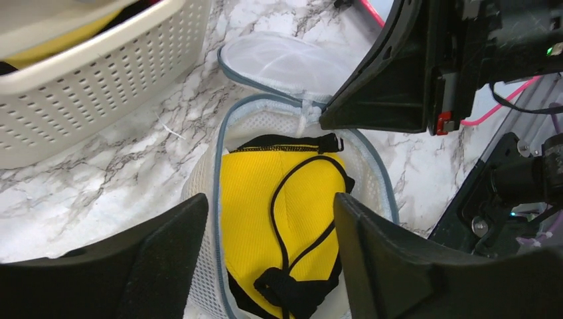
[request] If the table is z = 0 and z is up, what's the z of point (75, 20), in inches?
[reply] ~6.4 inches
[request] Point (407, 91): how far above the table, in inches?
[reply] ~6.1 inches
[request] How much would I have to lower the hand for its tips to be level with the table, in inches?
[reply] ~6.2 inches
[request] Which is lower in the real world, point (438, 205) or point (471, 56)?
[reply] Point (438, 205)
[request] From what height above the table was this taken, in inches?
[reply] ~11.8 inches
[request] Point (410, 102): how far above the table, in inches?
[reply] ~6.1 inches
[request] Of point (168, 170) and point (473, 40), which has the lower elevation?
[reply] Point (168, 170)
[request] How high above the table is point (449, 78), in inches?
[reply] ~7.4 inches
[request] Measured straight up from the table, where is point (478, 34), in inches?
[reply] ~8.4 inches
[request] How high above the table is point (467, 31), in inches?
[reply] ~8.3 inches
